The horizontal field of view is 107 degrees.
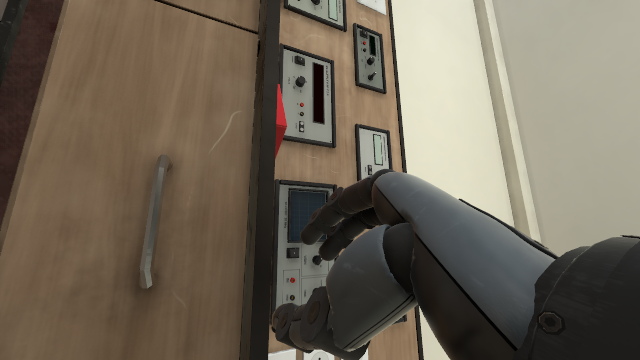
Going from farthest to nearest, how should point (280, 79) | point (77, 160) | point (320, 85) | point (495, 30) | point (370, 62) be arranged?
point (495, 30) > point (370, 62) > point (320, 85) > point (280, 79) > point (77, 160)

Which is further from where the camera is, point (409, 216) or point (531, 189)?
point (531, 189)

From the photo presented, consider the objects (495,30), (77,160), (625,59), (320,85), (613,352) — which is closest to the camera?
(613,352)

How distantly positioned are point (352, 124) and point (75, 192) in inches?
27.12

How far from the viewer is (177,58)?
276mm

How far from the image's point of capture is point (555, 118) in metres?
1.846

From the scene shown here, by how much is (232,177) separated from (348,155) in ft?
1.722

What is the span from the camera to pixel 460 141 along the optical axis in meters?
1.847

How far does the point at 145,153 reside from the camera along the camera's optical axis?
24.4cm

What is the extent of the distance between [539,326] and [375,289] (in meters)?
0.044

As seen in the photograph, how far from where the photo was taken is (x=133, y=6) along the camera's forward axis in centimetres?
26.8

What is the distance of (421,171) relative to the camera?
1599mm

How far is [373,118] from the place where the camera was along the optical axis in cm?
83.6

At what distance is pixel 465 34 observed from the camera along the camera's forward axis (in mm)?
2210

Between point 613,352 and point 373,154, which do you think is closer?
point 613,352

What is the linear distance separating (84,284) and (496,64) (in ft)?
9.387

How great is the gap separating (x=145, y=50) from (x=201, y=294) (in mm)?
267

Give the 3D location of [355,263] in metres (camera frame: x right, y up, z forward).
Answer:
(0.013, -0.030, 0.087)

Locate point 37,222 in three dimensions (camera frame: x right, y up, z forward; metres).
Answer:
(-0.236, -0.035, 0.201)

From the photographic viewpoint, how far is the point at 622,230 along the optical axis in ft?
4.929

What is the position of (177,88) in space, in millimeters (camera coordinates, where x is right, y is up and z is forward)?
(-159, 102, 270)

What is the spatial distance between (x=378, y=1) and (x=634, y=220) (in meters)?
1.994

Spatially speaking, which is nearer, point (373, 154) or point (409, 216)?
point (409, 216)
